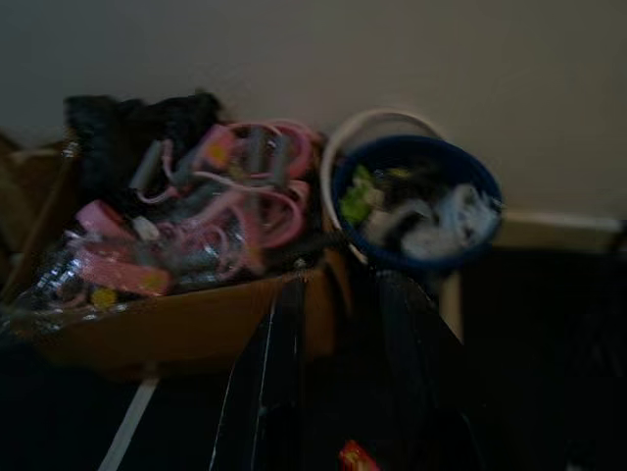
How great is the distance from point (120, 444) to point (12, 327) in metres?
0.350

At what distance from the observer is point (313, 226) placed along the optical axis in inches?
27.15

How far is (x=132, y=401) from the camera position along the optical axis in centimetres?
83.0

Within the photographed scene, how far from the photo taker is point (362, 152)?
760 mm

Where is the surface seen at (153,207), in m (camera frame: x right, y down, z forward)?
(-0.292, -0.042, 0.722)

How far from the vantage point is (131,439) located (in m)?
0.787

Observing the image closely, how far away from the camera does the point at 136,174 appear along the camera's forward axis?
2.421 feet

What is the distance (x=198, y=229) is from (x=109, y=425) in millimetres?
483

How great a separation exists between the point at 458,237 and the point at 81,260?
608 millimetres

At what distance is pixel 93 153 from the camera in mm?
747

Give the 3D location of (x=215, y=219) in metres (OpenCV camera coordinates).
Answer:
(-0.164, -0.019, 0.661)

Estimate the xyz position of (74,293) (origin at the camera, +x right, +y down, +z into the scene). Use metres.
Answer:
(-0.366, 0.097, 0.606)

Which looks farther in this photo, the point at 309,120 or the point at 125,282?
the point at 309,120

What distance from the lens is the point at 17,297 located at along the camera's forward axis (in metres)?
0.620

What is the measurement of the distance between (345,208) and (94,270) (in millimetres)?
408

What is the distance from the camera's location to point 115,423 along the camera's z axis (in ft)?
2.658

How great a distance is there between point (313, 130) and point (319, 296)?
38.2 cm

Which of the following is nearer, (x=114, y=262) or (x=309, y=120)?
(x=114, y=262)

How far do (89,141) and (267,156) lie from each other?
0.347 metres

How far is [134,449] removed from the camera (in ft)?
2.538
